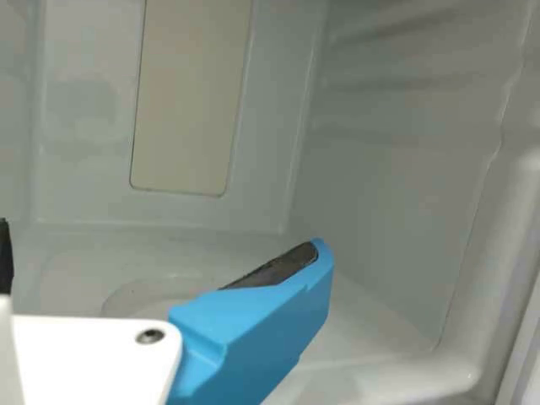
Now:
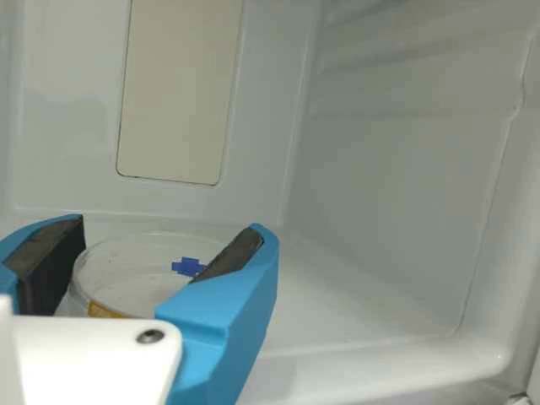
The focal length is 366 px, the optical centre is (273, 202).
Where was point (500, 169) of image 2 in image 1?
[459, 249]
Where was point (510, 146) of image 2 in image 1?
[466, 230]
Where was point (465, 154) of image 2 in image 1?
[432, 232]
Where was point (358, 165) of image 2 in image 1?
[344, 228]
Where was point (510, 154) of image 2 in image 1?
[466, 237]
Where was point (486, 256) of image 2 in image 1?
[450, 325]
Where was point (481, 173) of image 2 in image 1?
[445, 250]
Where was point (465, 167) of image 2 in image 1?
[432, 243]
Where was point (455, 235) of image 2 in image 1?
[425, 303]
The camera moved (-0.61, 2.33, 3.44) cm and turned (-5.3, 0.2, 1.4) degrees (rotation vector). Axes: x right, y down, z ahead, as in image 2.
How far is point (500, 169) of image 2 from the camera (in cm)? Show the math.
Same point in image 1: (459, 249)
Lens distortion: small
Corrected for the turn = (459, 249) rotated by (5.3, -0.2, -1.4) degrees = (457, 210)
Parallax in x = 457 − 500 = -43 px
Pixels from centre = 457 − 273 = 184 px
Depth = (focal length × move right − pixels from centre × move ahead) / parallax = (366 × (-0.61) − 184 × 3.44) / (-43) = (-223.26 − 632.96) / (-43) = -856.22 / (-43) = 19.9 cm
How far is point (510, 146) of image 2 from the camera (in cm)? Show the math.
Same point in image 1: (466, 230)
Lens distortion: small
Corrected for the turn = (466, 230) rotated by (5.3, -0.2, -1.4) degrees = (464, 191)
Parallax in x = 464 − 510 = -46 px
Pixels from centre = 464 − 273 = 191 px
Depth = (focal length × move right − pixels from centre × move ahead) / parallax = (366 × (-0.61) − 191 × 3.44) / (-46) = (-223.26 − 657.04) / (-46) = -880.3 / (-46) = 19.1 cm
